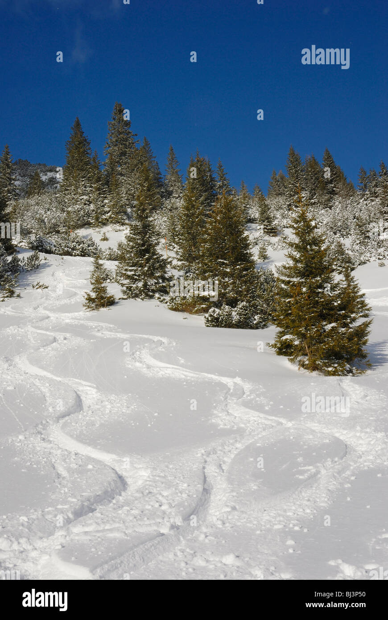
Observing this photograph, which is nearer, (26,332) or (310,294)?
(310,294)

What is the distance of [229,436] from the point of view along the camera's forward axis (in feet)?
19.9

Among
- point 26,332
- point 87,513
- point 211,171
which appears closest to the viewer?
point 87,513

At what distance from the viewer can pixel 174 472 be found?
4.98 meters

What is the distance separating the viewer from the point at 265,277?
25188 millimetres

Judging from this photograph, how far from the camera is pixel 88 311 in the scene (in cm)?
1752

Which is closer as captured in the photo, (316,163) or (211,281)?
(211,281)

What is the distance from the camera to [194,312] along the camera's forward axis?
18891mm

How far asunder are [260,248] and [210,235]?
62.9 feet

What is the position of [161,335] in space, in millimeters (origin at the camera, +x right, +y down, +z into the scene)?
(-1229, 957, 13039)

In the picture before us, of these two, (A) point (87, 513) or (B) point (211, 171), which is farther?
(B) point (211, 171)

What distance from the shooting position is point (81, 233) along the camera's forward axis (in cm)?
4109

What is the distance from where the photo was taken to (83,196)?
154ft

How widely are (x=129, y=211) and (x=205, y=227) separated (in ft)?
98.9

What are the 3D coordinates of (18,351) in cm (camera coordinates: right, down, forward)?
(-575, 137, 1128)

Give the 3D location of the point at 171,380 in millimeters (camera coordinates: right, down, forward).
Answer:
(-574, 1828, 8930)

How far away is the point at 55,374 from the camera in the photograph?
9.36 m

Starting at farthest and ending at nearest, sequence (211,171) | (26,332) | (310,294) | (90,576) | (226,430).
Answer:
(211,171) → (26,332) → (310,294) → (226,430) → (90,576)

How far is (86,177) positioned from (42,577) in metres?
54.2

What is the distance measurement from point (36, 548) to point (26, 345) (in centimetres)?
955

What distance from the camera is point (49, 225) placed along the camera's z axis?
40406 mm

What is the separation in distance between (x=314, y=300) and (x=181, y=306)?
9556 mm

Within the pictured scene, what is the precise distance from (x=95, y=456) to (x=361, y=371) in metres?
7.84
